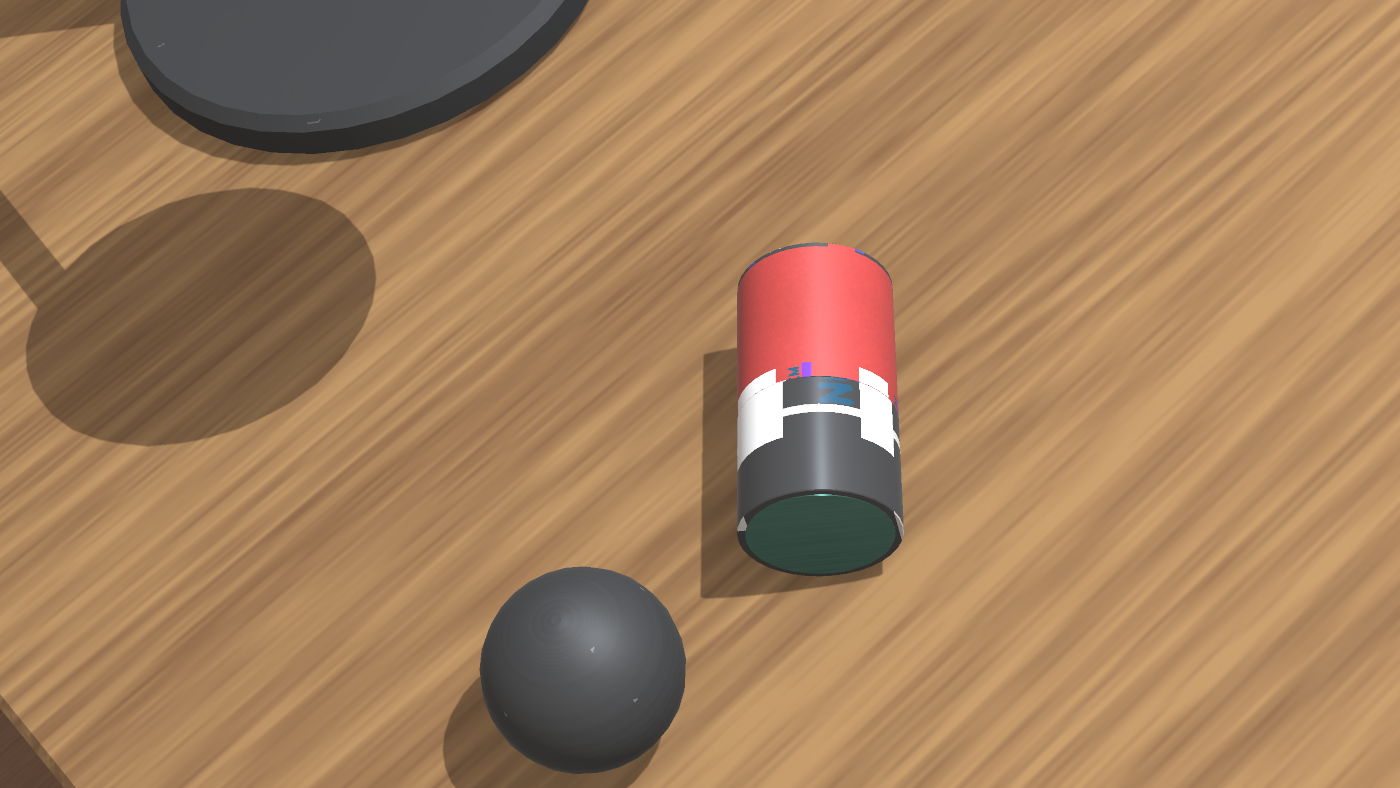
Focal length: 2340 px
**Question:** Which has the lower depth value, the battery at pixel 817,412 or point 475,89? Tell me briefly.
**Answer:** The battery at pixel 817,412 is closest.

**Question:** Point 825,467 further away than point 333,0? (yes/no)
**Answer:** No

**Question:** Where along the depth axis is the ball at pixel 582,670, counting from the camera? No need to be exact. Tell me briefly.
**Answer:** The ball at pixel 582,670 sits about 432 millimetres away.

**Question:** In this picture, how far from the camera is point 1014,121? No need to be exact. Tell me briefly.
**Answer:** Roughly 532 millimetres.

